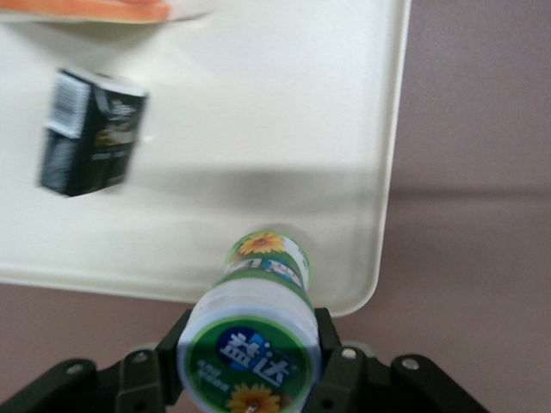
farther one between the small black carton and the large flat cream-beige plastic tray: the large flat cream-beige plastic tray
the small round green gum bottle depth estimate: 11.6 cm
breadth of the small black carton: 5.9 cm
